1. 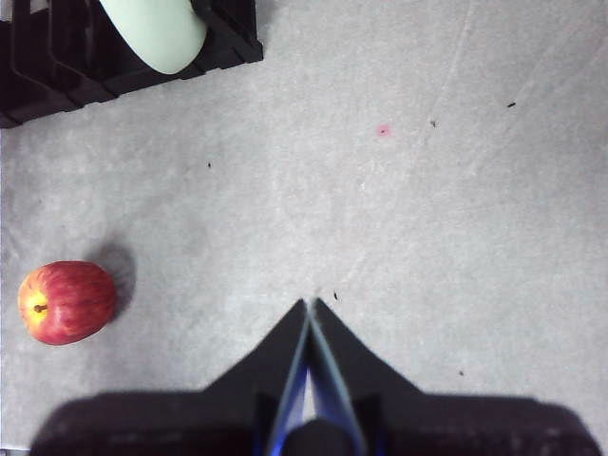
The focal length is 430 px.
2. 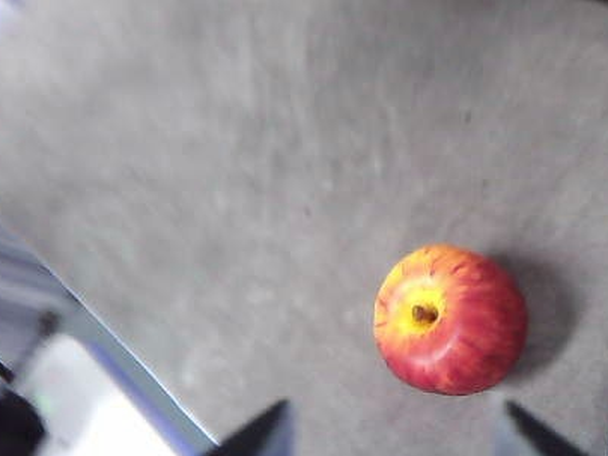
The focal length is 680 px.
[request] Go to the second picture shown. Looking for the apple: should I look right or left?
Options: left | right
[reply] right
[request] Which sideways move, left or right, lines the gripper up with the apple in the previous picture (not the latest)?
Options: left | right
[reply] left
